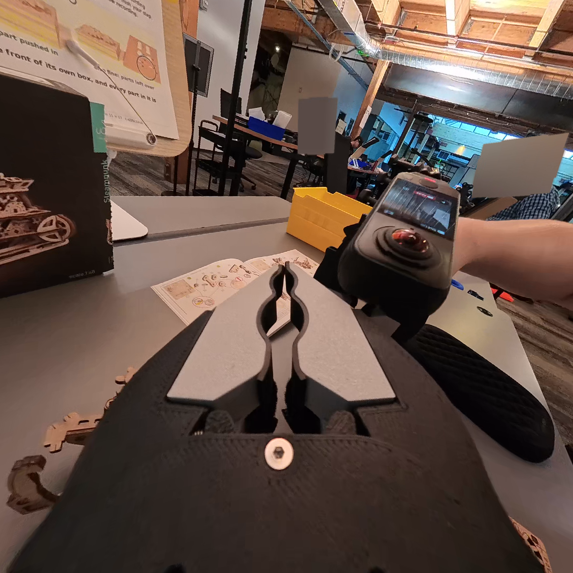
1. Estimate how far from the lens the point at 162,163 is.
338.7 cm
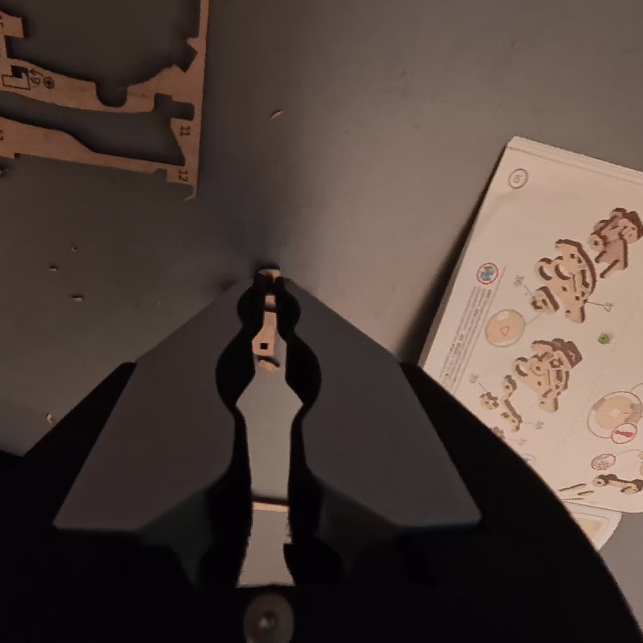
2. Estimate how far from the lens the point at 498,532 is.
6.7 cm
